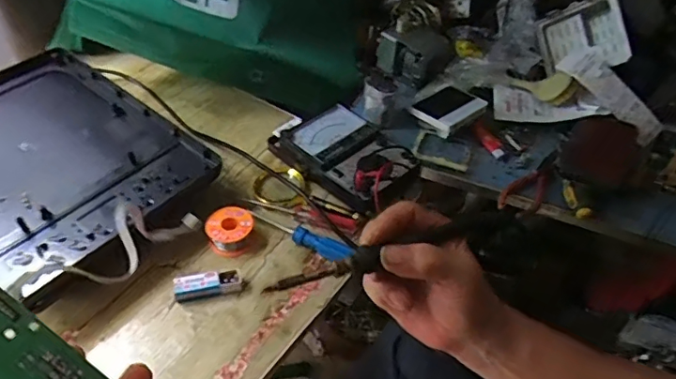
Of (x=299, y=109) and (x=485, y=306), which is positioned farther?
(x=299, y=109)

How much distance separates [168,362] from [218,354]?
0.050 m

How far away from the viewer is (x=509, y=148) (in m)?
0.798

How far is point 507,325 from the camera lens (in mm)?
412

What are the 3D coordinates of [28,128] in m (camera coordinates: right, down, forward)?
(-0.403, -0.079, 0.688)

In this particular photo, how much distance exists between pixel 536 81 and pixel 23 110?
76.4 cm

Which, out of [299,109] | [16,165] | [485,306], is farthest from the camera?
[299,109]

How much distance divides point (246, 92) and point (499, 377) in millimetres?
631

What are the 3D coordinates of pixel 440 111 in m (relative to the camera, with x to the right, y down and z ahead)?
(0.160, -0.122, 0.821)

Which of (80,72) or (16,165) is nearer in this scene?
(16,165)

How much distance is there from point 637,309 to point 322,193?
0.642m

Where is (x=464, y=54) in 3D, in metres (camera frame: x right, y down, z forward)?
(0.207, -0.221, 0.868)

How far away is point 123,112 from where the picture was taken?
0.716 metres

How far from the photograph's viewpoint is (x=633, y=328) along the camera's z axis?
965mm

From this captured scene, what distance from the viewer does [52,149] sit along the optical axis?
2.190 feet

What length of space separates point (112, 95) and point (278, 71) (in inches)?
10.03

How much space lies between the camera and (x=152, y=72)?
0.895 meters

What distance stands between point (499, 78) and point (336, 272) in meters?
0.608

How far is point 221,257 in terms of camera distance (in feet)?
2.047

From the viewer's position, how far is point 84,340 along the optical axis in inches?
21.61

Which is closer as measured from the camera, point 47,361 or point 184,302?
point 47,361

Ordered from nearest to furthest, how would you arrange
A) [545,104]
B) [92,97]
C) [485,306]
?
[485,306]
[92,97]
[545,104]

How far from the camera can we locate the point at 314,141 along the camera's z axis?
0.710 meters
